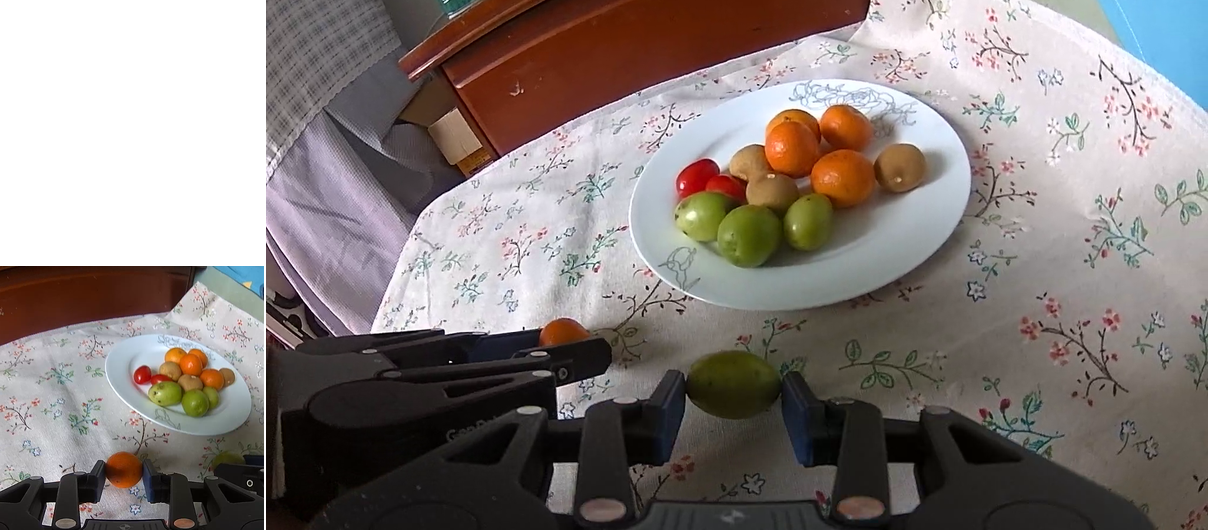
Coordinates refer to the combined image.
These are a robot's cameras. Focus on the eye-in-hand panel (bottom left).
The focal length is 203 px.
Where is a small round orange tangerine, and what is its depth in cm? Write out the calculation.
Pixel: (123, 469)
Endpoints: (123, 451), (123, 488)
Span in pixels = 488 − 451 = 37 px
Real span ≈ 2.8 cm
Distance = focal length × real span / span in pixels = 203 × 2.8 / 37 = 15.4 cm
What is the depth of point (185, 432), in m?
0.19
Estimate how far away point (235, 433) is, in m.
0.21
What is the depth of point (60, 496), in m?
0.08
